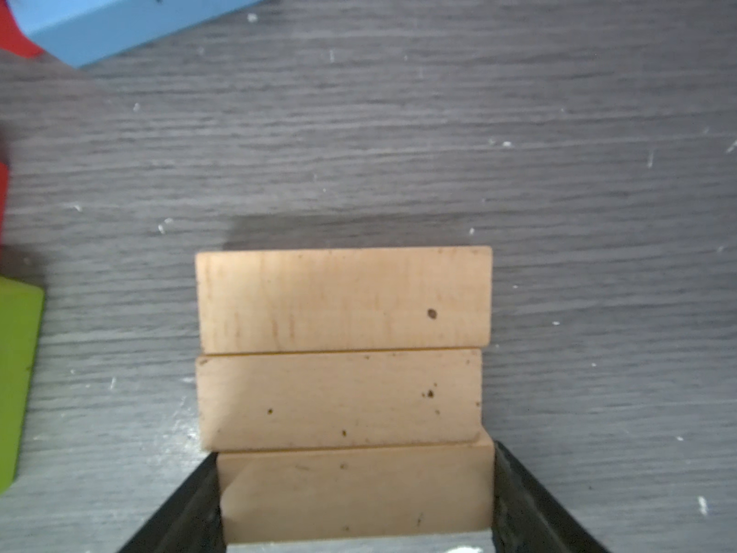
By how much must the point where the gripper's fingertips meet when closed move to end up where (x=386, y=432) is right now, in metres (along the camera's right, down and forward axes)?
(0.006, -0.013, -0.016)

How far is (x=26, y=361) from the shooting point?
0.091 meters

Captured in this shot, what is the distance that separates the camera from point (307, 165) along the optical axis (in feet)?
0.285

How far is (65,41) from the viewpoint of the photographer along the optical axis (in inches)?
2.88

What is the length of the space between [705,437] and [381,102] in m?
0.137

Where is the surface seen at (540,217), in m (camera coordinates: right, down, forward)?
(0.049, -0.016, 0.089)

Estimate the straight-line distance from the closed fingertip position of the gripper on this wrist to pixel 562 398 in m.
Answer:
0.063

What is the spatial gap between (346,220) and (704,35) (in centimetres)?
10.7

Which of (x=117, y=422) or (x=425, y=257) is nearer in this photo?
(x=425, y=257)

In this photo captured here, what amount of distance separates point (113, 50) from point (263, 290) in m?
0.071

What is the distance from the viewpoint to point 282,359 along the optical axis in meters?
0.075

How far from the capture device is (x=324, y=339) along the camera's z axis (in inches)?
2.96

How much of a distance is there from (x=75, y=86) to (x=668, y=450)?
0.201m

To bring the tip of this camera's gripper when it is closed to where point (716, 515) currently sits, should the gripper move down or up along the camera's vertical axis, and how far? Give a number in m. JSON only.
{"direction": "down", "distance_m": 0.021}

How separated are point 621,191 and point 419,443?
0.086m

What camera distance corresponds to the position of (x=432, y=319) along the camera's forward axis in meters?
0.076

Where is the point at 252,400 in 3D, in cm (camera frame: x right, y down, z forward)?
(-2.8, 2.9, 7.6)

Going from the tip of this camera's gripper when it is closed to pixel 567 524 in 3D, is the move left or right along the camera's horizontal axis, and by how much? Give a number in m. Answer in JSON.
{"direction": "right", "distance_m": 0.041}

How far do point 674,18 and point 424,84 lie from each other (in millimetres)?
68

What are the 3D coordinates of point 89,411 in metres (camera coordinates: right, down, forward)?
(-0.087, 0.039, 0.095)

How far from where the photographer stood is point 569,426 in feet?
0.314

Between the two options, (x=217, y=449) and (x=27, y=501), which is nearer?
(x=217, y=449)

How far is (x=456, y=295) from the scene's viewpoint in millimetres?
76

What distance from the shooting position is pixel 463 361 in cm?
7.8
